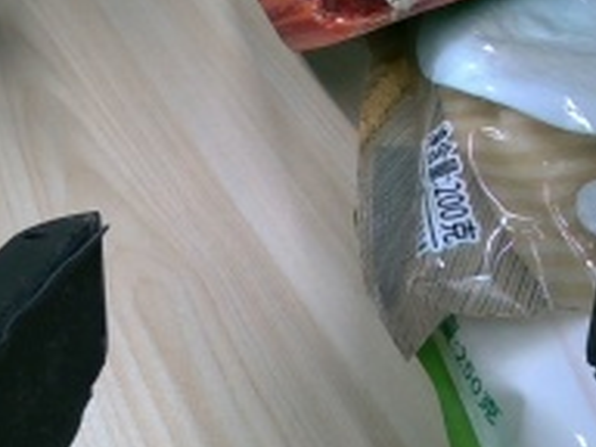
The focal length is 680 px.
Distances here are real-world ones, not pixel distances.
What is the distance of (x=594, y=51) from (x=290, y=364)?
0.108 metres

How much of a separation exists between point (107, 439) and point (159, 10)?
0.160 meters

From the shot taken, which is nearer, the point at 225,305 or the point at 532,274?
the point at 532,274

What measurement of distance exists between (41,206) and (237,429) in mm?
97

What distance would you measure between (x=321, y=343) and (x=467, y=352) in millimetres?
55

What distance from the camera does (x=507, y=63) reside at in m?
0.159

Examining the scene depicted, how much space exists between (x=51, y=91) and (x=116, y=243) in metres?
0.074

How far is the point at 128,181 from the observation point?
0.212 meters

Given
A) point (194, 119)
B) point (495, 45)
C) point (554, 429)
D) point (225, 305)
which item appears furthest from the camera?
point (194, 119)

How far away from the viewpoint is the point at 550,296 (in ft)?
0.423

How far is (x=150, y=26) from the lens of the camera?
0.250 metres

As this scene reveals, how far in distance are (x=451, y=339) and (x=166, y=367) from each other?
8.1cm

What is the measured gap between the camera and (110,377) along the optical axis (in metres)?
0.178

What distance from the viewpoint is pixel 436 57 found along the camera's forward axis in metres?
0.172

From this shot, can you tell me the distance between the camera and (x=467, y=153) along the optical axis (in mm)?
148

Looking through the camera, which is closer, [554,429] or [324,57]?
[554,429]

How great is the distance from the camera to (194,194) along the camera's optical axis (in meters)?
0.207

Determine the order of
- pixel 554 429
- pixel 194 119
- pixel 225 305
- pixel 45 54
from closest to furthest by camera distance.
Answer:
pixel 554 429 < pixel 225 305 < pixel 194 119 < pixel 45 54

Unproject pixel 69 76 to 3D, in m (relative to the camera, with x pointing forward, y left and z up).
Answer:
(0.241, 0.083, 0.054)

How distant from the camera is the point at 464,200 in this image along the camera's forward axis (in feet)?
0.466

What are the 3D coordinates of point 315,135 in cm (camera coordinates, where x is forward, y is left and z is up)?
(21.3, -0.5, 2.8)

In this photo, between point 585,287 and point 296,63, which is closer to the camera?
point 585,287

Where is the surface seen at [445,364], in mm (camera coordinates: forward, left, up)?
(135, -29, -28)
